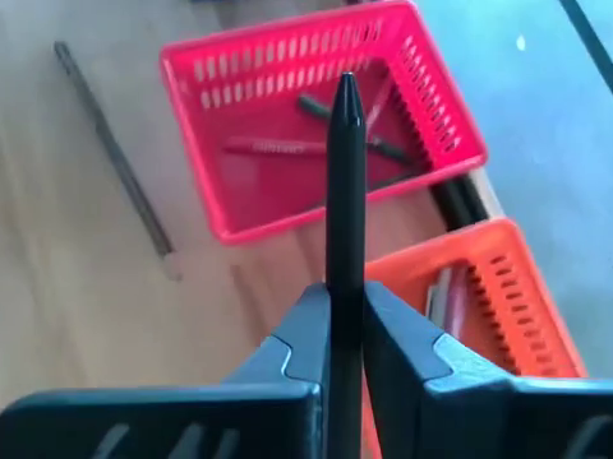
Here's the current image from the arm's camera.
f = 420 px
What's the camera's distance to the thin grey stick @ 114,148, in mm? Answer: Somewhere near 247 mm.
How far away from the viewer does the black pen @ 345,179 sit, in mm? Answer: Close to 99 mm.
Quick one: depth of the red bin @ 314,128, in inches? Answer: Depth: 10.5 in.
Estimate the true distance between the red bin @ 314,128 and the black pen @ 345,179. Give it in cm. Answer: Best guess: 17.5 cm.
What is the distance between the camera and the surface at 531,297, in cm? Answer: Looks like 20.9 cm.
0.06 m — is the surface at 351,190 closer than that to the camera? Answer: No.
